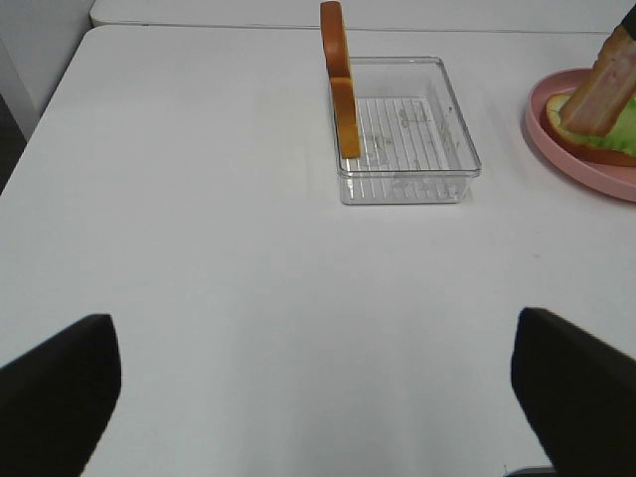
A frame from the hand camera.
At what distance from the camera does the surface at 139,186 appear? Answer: Around 0.488 m.
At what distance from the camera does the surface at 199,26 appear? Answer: Around 0.690 m.
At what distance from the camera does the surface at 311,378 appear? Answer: Around 0.367 m.
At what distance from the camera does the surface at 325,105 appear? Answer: Around 0.585 m.
